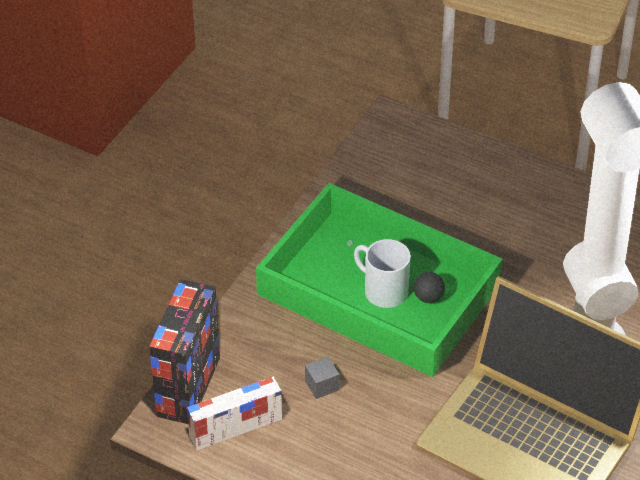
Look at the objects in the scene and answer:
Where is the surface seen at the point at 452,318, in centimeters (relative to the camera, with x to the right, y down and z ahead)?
(24.0, 14.2, 348.1)

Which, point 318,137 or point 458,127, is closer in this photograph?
point 458,127

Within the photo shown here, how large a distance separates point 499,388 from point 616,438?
0.748 ft

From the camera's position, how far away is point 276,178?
16.199 feet

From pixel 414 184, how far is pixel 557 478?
756 millimetres

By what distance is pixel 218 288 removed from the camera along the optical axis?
15.364 feet

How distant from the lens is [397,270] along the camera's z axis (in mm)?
3523

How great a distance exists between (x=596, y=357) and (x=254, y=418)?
608mm

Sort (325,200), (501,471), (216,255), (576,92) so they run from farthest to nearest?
(576,92) → (216,255) → (325,200) → (501,471)

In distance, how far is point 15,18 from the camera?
15.655 feet

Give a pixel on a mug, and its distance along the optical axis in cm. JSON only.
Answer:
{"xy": [385, 272], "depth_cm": 352.1}

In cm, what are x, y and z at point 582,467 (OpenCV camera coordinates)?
(45.6, 39.5, 333.3)

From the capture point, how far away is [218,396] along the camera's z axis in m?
3.349

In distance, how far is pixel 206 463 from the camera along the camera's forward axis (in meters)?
3.355

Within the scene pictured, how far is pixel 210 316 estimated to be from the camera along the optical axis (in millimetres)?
3378

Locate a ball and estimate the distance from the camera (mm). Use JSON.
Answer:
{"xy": [429, 287], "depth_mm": 3559}

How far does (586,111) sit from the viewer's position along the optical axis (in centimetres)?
311.4

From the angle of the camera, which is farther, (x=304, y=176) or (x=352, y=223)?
(x=304, y=176)

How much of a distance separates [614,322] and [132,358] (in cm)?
146.5
